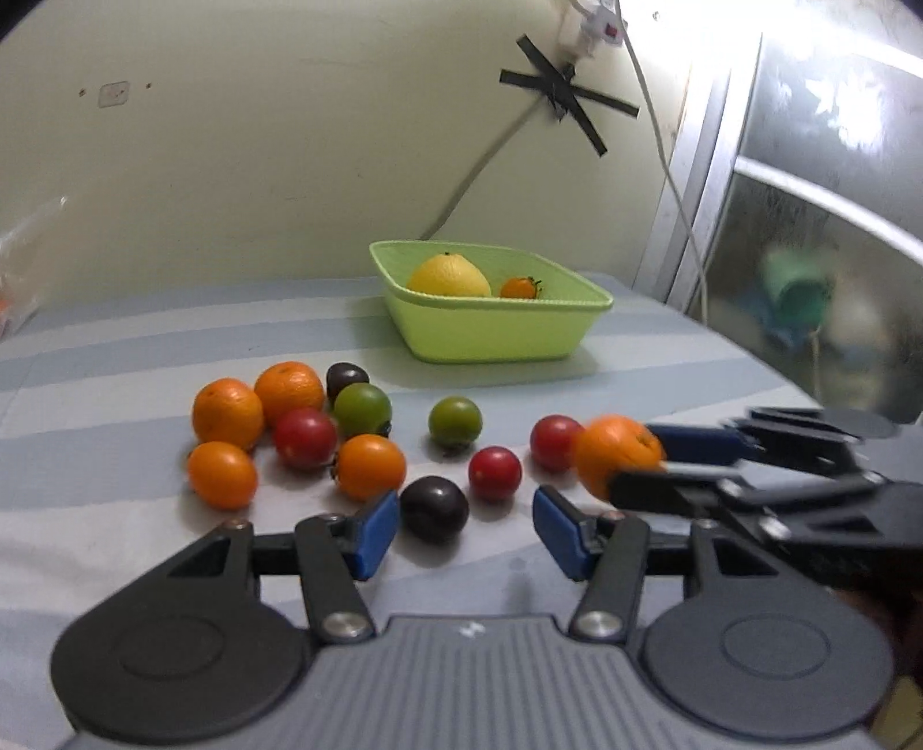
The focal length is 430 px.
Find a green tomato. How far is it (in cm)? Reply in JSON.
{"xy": [455, 422], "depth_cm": 21.6}
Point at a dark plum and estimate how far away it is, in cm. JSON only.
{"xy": [433, 508], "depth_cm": 16.6}
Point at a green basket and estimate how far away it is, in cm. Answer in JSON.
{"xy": [490, 335], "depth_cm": 28.7}
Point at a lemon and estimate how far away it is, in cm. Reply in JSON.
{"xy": [449, 277], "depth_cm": 29.8}
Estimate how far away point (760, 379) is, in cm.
39.0
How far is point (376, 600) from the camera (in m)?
0.146
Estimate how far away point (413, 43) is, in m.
0.329
